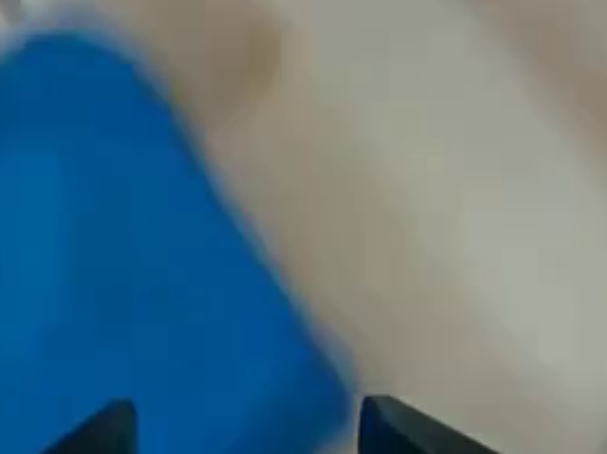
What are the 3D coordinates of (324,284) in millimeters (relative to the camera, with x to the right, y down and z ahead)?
(4, 12, 156)

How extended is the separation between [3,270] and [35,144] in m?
0.03

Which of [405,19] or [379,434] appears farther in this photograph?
[405,19]

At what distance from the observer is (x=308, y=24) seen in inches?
7.08

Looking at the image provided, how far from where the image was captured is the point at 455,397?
142mm

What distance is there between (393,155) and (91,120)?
2.93 inches

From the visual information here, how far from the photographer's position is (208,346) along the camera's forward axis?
0.508ft

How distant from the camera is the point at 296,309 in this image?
0.15 metres

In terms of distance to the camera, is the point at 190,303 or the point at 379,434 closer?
the point at 379,434

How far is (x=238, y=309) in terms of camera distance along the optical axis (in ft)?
0.51

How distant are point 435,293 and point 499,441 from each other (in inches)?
1.17

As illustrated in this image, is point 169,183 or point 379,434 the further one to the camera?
point 169,183

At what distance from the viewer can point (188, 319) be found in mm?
158

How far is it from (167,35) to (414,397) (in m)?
0.11

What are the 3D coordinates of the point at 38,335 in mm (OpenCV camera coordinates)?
(-61, 25, 165)

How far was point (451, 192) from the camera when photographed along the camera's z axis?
0.16 meters

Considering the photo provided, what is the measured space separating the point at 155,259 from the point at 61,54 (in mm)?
67

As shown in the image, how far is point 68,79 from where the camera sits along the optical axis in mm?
189

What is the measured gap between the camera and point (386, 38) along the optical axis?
0.568 feet

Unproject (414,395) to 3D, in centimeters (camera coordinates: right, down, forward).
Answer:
(2.0, 3.2, 14.4)

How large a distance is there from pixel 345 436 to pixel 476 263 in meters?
0.04
